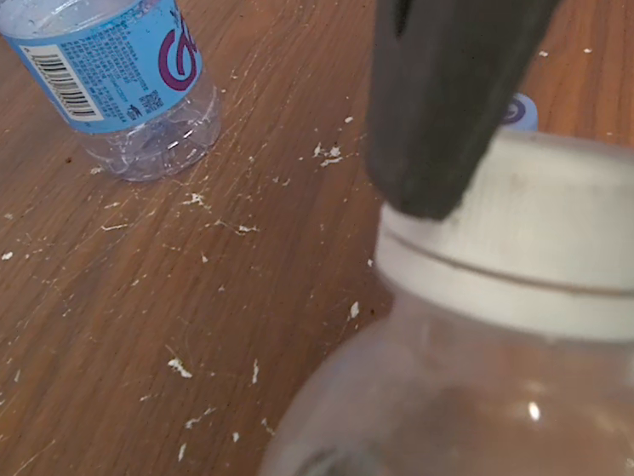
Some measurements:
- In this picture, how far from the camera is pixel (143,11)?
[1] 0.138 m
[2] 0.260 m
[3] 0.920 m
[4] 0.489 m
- 2
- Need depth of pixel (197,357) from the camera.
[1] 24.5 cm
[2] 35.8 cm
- 1
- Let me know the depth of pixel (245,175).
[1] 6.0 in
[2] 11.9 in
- 2
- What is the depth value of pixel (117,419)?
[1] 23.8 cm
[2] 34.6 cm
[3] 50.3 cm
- 1
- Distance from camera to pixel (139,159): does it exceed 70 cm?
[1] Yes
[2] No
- 2
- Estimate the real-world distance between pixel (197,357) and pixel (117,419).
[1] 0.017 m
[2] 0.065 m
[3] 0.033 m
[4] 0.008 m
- 3
